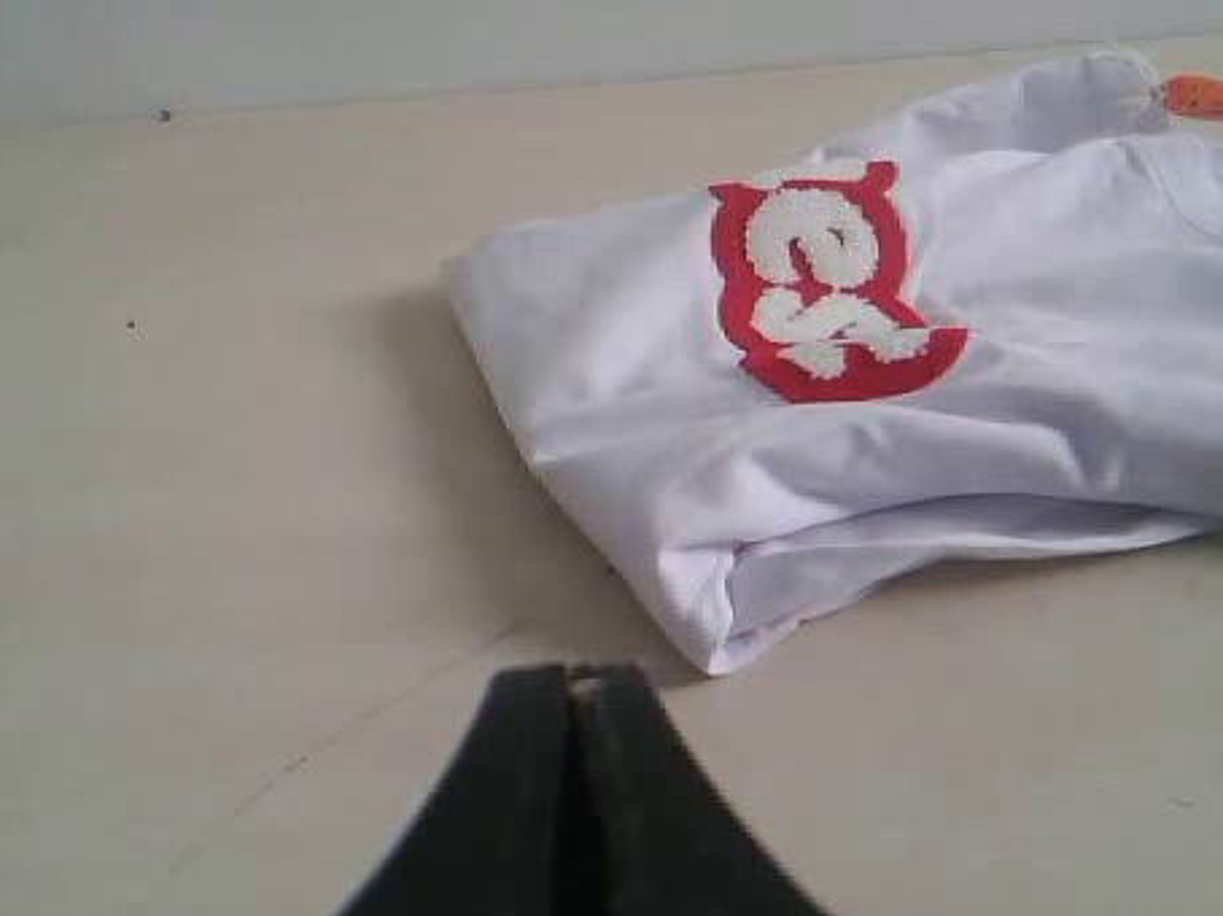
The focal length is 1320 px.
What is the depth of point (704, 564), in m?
0.350
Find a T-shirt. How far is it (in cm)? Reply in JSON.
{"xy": [1027, 321], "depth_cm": 43.1}
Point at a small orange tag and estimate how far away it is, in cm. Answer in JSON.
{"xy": [1189, 95], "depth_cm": 50.7}
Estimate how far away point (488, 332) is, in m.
0.455
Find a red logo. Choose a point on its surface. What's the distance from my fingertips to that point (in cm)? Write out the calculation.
Where the fingertips would meet: pixel (571, 765), depth ~ 12.0 cm
Red logo: pixel (812, 249), depth ~ 45.8 cm
Ahead = object depth - fingertip depth = 45.8 - 12.0 = 33.8 cm
Right of the fingertips ~ 8.8 cm
Down from the fingertips ~ -8.8 cm
Distance = sqrt(ahead**2 + right**2 + down**2) = sqrt(33.8**2 + 8.8**2 + (-8.8)**2) = 36.0 cm
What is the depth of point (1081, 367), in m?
0.380
